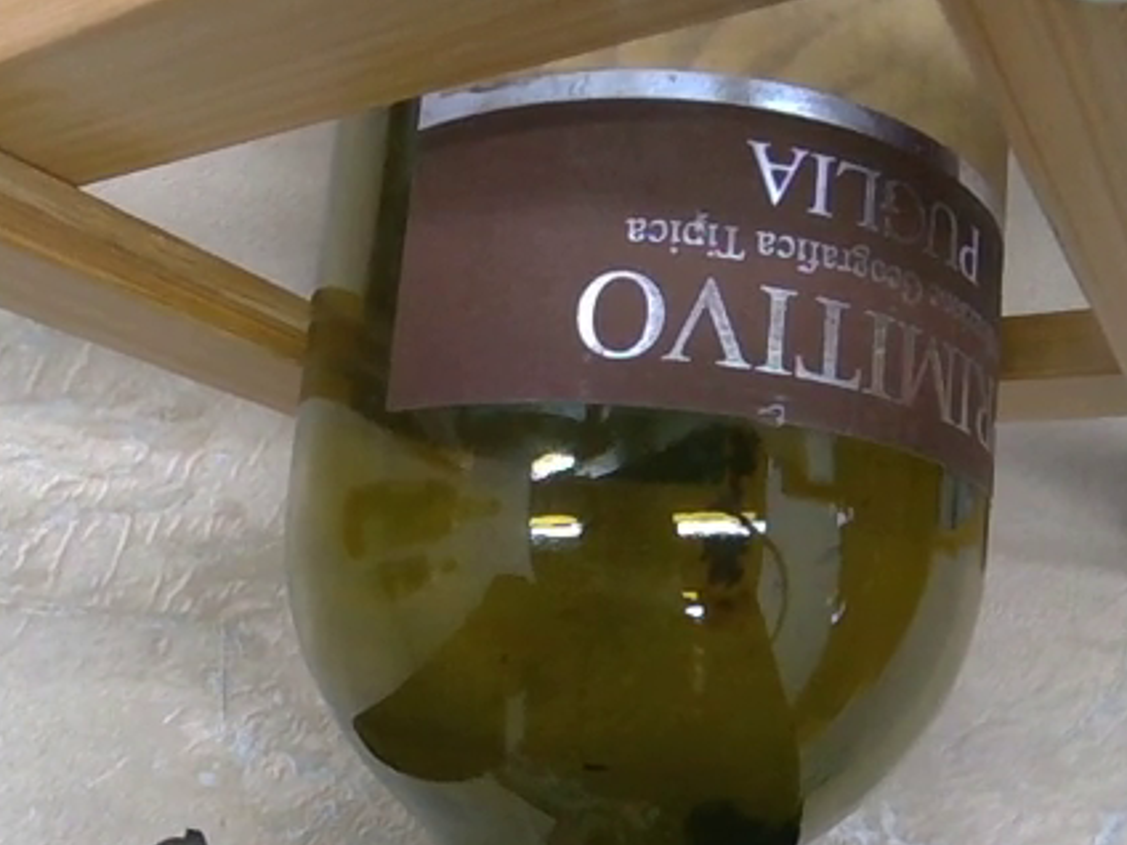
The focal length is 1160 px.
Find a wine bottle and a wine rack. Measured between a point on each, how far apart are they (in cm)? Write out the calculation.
Wine bottle: pixel (641, 511), depth ~ 9.8 cm
Wine rack: pixel (99, 54), depth ~ 9.1 cm
Difference across the image ~ 5.6 cm
Depth difference = 9.8 - 9.1 = 0.7 cm
Total distance = sqrt(difference across the image**2 + depth difference**2) = sqrt(5.6**2 + 0.7**2) = 5.6 cm
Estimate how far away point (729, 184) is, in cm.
9.5
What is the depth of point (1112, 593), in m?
0.228
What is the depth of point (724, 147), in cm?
9.5
